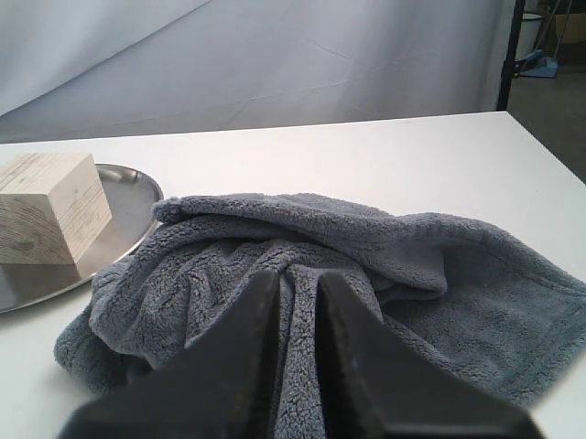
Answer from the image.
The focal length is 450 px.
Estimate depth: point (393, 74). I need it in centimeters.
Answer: 78.6 centimeters.
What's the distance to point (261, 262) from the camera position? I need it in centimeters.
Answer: 21.1 centimeters.
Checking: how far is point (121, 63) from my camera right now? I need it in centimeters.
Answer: 75.4 centimeters.
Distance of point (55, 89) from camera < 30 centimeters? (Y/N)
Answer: N.
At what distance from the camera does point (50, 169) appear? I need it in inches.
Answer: 14.5 inches.
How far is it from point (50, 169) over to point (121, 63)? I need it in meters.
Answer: 0.444 meters.
